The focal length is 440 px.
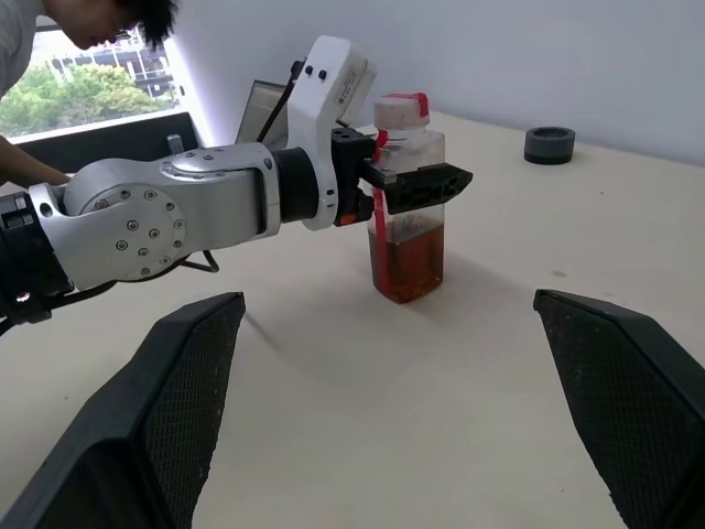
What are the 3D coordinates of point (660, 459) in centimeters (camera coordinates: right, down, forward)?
(4.6, 2.9, 6.3)

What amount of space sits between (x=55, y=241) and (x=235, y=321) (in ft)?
0.560

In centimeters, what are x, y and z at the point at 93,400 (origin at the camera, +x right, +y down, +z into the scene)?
(-3.6, 1.9, 6.1)

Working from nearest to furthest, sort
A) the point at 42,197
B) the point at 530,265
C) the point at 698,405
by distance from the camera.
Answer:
the point at 698,405, the point at 42,197, the point at 530,265

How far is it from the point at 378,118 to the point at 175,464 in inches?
10.78

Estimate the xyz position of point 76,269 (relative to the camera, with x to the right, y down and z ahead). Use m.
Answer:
(-0.140, 0.003, 0.223)

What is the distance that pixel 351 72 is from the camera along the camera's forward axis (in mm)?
265

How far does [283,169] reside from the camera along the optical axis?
0.278 metres

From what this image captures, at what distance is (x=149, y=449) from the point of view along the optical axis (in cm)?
5.8

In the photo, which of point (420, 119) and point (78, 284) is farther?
point (420, 119)

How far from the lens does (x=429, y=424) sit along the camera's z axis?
25.5 cm

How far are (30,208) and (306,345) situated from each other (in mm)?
191

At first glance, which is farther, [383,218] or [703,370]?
[383,218]

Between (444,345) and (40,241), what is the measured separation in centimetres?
25.3

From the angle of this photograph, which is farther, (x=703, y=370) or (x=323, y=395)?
(x=323, y=395)

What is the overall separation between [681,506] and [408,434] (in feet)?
0.654

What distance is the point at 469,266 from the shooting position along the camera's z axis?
39.1cm

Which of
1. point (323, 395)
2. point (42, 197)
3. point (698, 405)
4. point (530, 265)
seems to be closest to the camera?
point (698, 405)

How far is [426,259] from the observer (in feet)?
1.152

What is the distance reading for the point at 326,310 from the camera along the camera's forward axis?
1.178 feet

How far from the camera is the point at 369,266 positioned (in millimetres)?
408

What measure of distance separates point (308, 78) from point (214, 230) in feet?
0.372

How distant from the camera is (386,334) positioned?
326 mm
